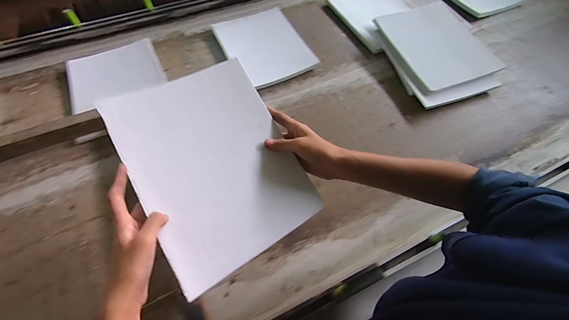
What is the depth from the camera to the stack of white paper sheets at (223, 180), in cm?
37.6
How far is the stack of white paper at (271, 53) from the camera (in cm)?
74.3
